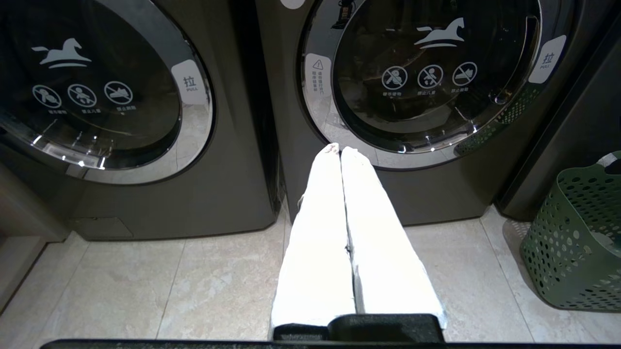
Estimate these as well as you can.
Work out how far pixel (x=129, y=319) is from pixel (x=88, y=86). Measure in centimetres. 64.8 cm
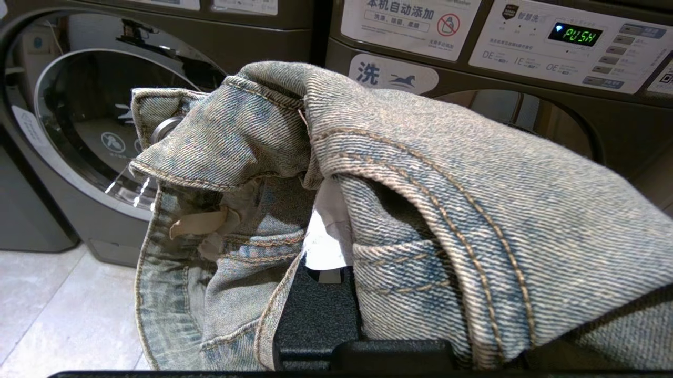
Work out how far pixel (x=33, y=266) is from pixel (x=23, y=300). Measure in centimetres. 11.5 cm
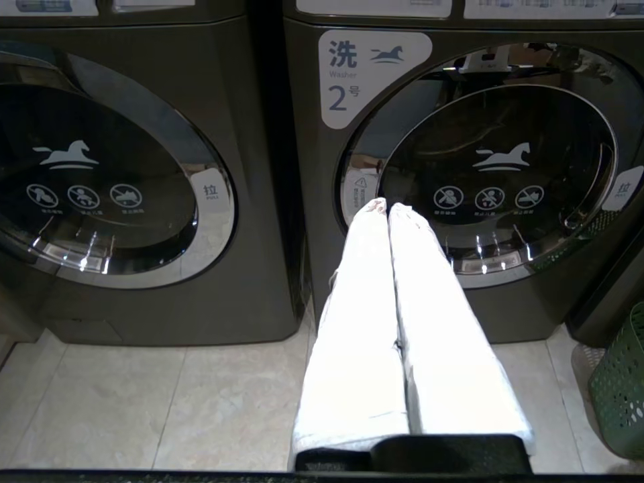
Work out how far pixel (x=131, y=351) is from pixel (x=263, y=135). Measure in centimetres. 80.1 cm
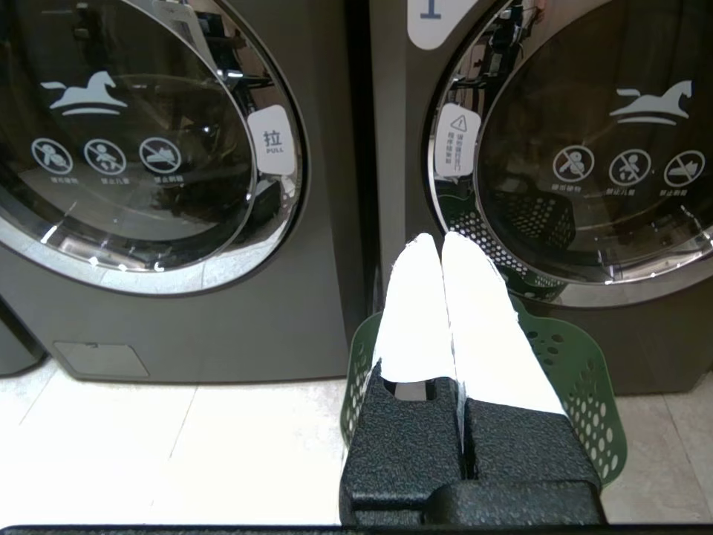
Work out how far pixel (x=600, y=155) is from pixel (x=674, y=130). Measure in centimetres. 9.2 cm
